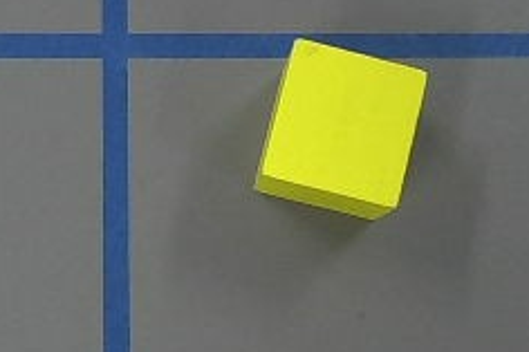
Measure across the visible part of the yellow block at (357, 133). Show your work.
Physical size ~ 4.9 cm
Edge pixels: (275, 113), (412, 147)
Size in pixels = sqrt((412 - 275)**2 + (147 - 113)**2) = 141 px
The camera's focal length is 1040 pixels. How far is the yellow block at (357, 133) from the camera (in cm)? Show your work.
Distance = focal length * physical size / size in pixels = 1040 * 4.9 / 141 = 36.1 cm
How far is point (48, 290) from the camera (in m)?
0.40
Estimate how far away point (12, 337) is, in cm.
39.8
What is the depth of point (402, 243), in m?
0.41
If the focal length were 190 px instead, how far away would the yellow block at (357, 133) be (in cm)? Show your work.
Distance = focal length * physical size / size in pixels = 190 * 4.9 / 141 = 6.6 cm
